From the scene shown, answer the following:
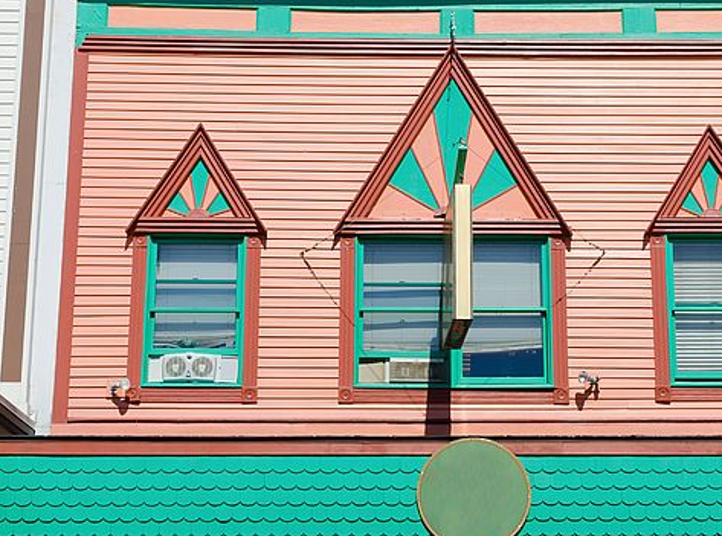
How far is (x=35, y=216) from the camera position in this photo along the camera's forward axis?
18696 millimetres

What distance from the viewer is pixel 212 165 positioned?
18950 millimetres

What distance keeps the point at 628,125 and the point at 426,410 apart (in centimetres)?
389

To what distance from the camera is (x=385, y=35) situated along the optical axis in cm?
1943

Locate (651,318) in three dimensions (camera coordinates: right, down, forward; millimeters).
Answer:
(3072, 535, 18412)

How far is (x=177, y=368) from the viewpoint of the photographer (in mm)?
18341

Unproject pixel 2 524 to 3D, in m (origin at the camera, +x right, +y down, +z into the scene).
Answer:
(-3.24, 2.32, 16.06)

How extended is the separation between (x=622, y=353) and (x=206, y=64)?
18.2ft

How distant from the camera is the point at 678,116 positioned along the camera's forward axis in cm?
1912

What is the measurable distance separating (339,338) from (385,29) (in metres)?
3.61

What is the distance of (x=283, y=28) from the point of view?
19525 mm

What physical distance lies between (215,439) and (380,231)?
349cm

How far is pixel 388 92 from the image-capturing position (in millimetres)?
19256

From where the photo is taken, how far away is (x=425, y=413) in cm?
1817

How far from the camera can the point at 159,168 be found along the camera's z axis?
18995mm

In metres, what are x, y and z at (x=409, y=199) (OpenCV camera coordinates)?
(0.53, -0.74, 18.84)

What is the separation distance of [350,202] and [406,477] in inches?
147

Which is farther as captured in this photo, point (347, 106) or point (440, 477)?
point (347, 106)

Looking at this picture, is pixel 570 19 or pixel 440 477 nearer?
pixel 440 477

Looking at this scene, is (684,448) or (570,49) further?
(570,49)

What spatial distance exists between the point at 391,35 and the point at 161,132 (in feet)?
9.07
